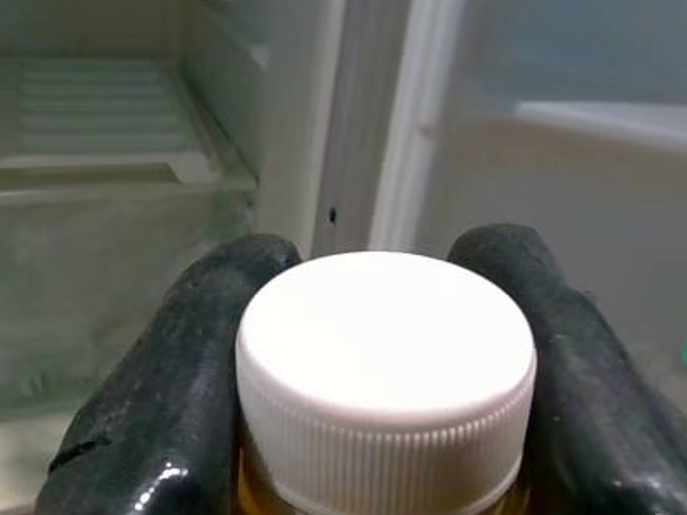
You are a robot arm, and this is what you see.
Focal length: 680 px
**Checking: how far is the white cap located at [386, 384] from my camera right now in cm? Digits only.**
6

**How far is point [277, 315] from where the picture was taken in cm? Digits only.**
7

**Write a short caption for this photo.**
Gripper holding a white-capped bottle by an open fridge

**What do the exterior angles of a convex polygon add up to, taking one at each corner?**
They add up to 360 degrees.

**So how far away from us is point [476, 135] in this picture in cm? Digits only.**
29

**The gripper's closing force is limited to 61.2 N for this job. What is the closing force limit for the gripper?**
The closing force limit is 61.2 N.

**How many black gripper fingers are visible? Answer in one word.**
Two

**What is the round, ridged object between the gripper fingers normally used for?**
It is used to close a bottle and keep its contents from spilling.

